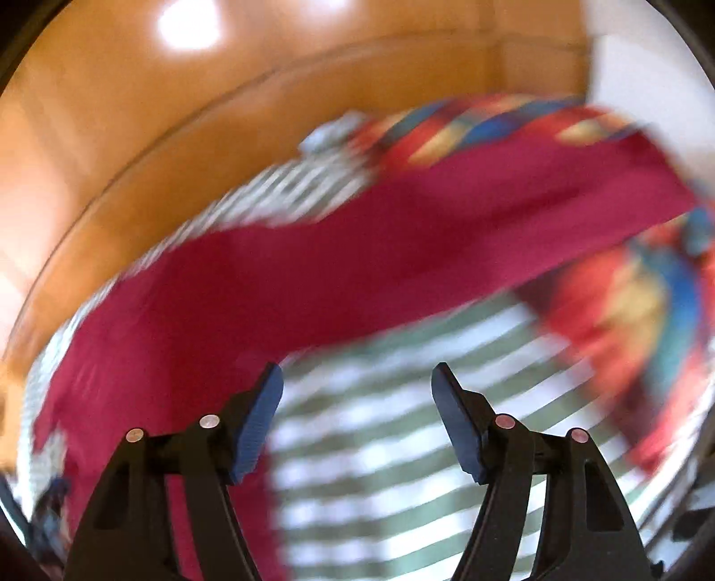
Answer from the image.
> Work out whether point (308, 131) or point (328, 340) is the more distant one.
Point (308, 131)
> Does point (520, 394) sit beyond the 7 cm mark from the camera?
Yes
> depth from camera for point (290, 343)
About 20.5 cm
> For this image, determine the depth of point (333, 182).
About 30.8 cm
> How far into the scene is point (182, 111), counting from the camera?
About 27.5 cm
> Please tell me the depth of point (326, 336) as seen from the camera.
About 20.3 cm
